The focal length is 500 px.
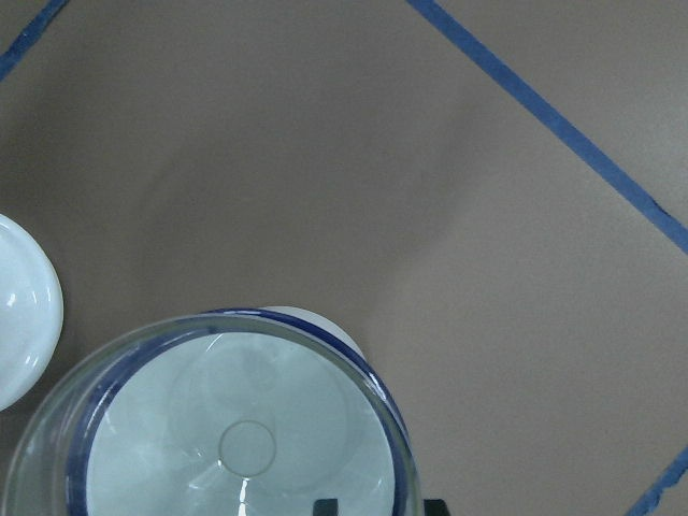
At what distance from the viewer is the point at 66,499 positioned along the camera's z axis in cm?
17.4

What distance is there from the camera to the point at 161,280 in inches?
9.92

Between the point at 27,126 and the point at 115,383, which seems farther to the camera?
the point at 27,126

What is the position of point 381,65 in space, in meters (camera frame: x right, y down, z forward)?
(0.019, -0.100, 0.254)

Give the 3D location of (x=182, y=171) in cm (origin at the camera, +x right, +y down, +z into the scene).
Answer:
(-8.2, -4.5, 25.3)

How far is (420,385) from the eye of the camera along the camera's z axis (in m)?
0.251

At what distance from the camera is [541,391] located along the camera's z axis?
251 mm

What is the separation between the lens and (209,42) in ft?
0.835

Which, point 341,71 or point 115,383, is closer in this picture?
point 115,383

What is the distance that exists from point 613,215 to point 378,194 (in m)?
0.119

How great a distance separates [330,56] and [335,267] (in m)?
0.107

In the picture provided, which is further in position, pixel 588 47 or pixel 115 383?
pixel 588 47

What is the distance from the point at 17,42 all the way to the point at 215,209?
0.133 meters

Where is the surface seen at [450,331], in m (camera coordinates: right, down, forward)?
(0.053, 0.036, 0.251)

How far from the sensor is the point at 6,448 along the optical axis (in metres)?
0.251

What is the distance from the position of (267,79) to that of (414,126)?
0.079 metres

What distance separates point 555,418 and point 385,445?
11.4 cm

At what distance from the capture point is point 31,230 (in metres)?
0.253

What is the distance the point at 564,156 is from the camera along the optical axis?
253 millimetres

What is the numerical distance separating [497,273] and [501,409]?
68 millimetres

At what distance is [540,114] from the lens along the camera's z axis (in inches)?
9.96
